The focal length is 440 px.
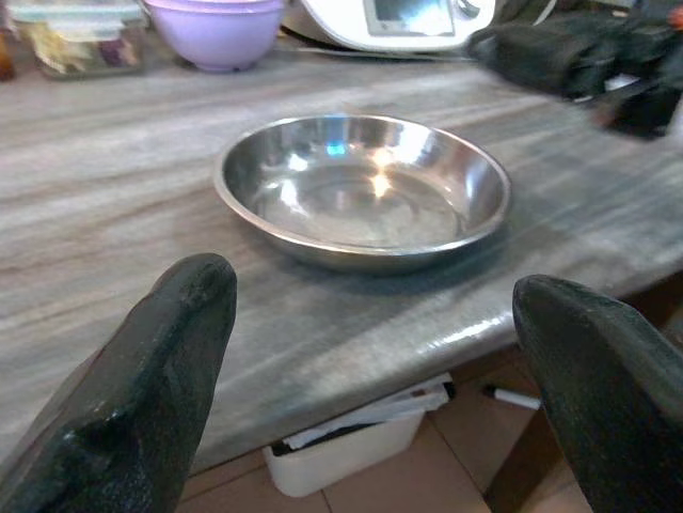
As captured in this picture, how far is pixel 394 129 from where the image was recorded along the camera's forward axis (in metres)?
0.292

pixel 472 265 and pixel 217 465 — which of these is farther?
pixel 472 265

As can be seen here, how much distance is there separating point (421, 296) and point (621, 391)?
142 millimetres

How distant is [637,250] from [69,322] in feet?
0.950

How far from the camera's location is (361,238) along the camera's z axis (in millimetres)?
239

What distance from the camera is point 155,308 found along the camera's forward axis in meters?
0.073

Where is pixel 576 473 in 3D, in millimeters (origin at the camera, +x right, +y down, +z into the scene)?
(41, 39, 77)

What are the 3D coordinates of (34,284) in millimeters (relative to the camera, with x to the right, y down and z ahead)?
(-143, 14, 198)

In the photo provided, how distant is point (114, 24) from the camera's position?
1.340 feet

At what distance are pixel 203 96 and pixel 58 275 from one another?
0.817ft

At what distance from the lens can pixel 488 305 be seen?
20.5 cm

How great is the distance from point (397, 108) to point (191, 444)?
379 millimetres

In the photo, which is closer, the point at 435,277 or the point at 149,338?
the point at 149,338

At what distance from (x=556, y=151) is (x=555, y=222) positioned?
0.376 feet

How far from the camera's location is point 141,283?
20.2cm

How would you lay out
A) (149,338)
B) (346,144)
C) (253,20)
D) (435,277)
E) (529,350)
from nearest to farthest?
(149,338)
(529,350)
(435,277)
(346,144)
(253,20)

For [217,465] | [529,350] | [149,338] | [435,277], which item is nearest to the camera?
[149,338]

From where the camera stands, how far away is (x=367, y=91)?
44.0cm

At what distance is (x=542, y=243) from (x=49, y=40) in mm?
446

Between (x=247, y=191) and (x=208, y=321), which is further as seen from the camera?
(x=247, y=191)

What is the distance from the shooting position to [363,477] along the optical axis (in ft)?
2.788

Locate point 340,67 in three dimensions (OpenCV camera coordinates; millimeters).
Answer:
(-6, -212, 495)

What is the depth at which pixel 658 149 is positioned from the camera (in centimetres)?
36.1
